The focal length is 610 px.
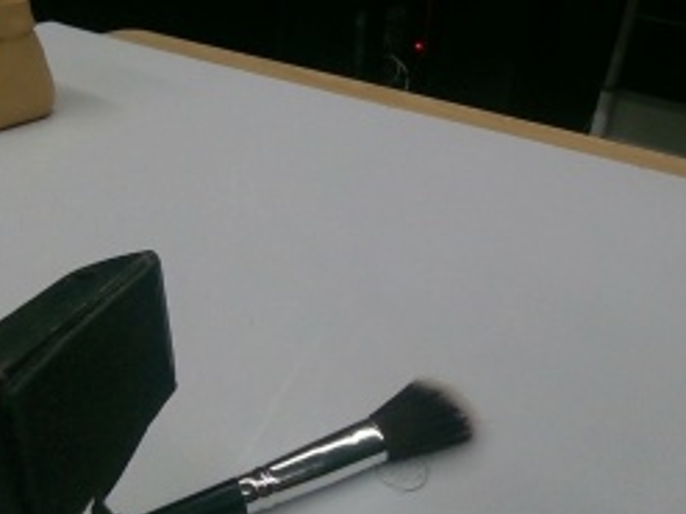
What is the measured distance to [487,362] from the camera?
9.35 inches

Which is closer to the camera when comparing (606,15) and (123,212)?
(123,212)

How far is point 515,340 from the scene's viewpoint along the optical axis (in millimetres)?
248

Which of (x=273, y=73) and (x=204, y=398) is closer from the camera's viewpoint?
(x=204, y=398)

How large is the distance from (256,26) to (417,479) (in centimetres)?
144.1

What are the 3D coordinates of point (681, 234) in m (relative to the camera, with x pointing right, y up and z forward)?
(0.192, 0.013, 0.321)

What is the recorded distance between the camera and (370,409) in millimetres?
217

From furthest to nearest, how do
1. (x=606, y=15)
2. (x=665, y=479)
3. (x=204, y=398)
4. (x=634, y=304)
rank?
1. (x=606, y=15)
2. (x=634, y=304)
3. (x=204, y=398)
4. (x=665, y=479)

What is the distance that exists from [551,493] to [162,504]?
4.73 inches

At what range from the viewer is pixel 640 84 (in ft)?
4.89

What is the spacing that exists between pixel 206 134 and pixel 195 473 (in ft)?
0.93

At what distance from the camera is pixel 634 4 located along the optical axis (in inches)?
55.11

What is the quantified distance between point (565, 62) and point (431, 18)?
0.55 metres

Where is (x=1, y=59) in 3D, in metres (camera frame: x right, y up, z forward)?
(-0.212, 0.124, 0.404)

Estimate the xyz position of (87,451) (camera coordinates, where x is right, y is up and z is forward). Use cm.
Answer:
(-2.9, -2.2, 7.3)

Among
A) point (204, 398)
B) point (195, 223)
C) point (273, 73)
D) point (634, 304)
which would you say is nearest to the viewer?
point (204, 398)

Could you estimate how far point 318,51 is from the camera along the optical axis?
155.9 cm

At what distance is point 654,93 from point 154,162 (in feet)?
4.85

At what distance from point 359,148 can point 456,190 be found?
0.08 meters

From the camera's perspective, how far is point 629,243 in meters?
0.31

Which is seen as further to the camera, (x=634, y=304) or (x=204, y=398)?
(x=634, y=304)

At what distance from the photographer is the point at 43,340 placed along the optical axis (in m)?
0.07

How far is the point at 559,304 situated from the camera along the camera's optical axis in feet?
0.88
